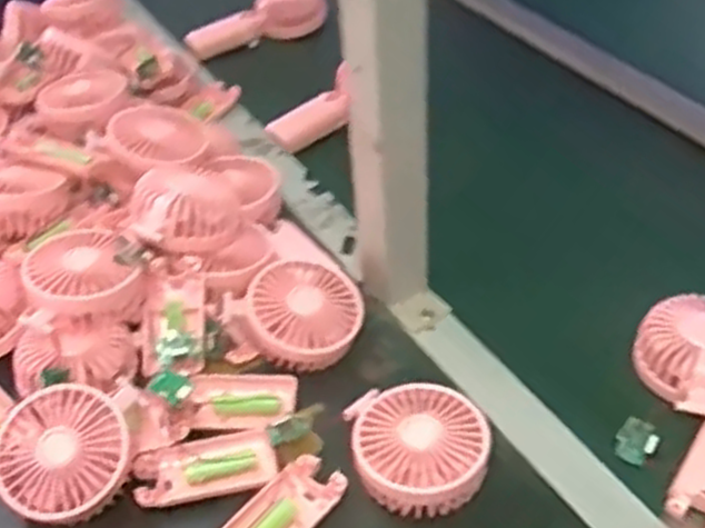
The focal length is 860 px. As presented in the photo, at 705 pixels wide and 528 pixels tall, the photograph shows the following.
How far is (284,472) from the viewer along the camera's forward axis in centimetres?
58.1

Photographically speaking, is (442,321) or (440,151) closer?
(442,321)

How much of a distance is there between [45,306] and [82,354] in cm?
4.6

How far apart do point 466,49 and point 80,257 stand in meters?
0.41

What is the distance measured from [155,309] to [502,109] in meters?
0.40

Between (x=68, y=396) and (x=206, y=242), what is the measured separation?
175 millimetres

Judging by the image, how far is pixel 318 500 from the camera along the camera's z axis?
57.3cm

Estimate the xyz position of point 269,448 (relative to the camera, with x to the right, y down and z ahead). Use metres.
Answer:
(-0.057, 0.127, 0.594)

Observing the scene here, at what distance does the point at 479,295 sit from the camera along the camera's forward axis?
93.0 cm

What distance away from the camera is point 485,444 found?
0.57 m

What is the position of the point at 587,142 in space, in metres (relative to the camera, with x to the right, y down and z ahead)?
(0.238, -0.123, 0.879)

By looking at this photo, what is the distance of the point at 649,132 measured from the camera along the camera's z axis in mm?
872

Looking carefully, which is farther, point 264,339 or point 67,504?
point 264,339

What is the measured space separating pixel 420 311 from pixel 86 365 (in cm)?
26.5

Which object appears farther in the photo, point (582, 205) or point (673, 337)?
point (582, 205)

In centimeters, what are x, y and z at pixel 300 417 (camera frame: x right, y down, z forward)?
(-3.6, 10.8, 60.5)

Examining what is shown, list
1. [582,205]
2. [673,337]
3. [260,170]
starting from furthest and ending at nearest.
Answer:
1. [582,205]
2. [260,170]
3. [673,337]

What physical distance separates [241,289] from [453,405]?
193 millimetres

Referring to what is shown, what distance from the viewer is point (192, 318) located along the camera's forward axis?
0.67 meters

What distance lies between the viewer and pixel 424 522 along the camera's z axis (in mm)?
566

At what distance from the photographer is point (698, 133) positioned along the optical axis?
86.9 centimetres

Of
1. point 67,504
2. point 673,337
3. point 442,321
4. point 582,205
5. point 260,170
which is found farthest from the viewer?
point 582,205

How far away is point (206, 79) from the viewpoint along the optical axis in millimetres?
969
